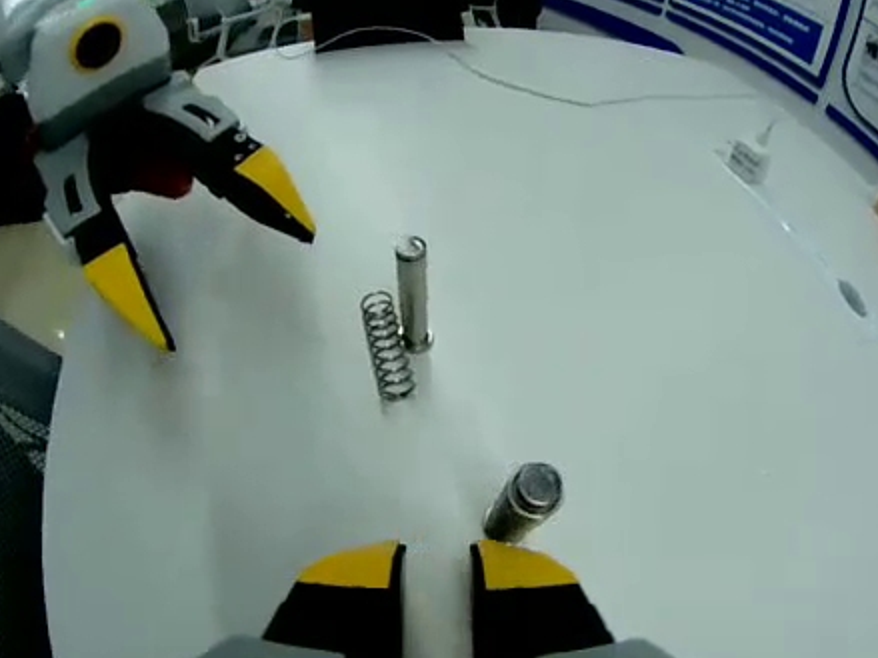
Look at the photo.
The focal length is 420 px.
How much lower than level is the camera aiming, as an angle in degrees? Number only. 53
